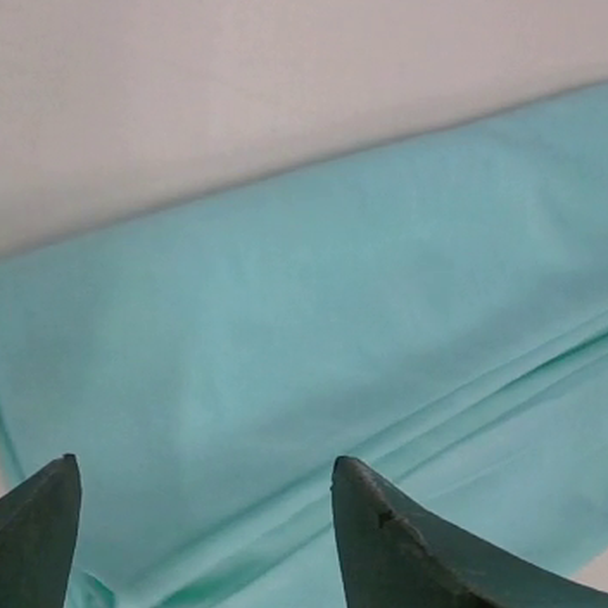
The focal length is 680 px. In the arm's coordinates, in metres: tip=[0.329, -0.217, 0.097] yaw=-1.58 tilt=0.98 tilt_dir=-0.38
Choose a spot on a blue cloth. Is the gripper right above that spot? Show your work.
Blue cloth: pixel (500, 308)
Spot straight below the gripper: (85, 441)
Offset right in the image ≈ 0.195 m
Offset up in the image ≈ 0.053 m
Image right, in the arm's axes = (cos(yaw), sin(yaw)) = (cos(-1.58), sin(-1.58)) = (-0.009, -1.000)
Image up, in the arm's axes = (-sin(yaw), cos(yaw)) = (1.000, -0.009)
Move = offset right × image right + offset up × image up = 0.195 × (-0.009, -1.000) + 0.053 × (1.000, -0.009) = (0.051, -0.195) m
Target = tip + move = (0.329, -0.217) + (0.051, -0.195) = (0.380, -0.412) m
Length of the move = √(0.051² + (-0.195)²) = 0.202 m
Lined up (within 0.02 m)? 0.202 ≥ 0.02, so no
